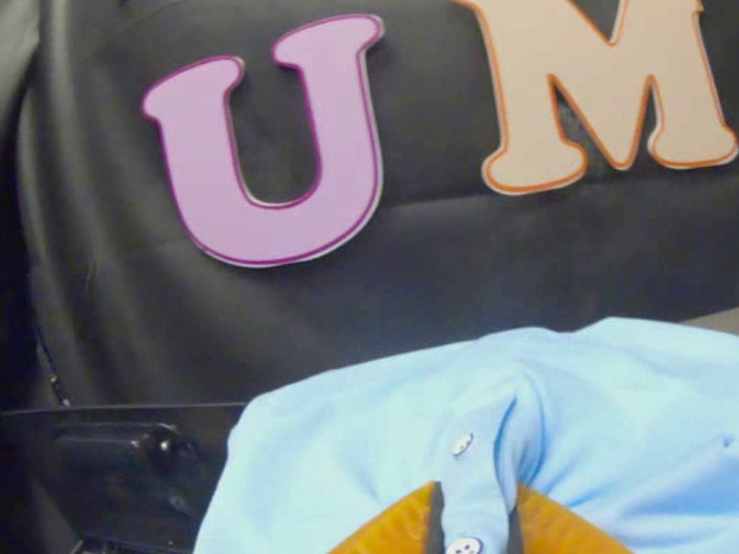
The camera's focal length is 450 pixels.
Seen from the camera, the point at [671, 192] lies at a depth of 426 mm.
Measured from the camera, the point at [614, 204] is 441 mm away.
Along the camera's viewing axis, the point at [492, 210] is 464 mm out.
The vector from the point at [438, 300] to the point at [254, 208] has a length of 238 mm.
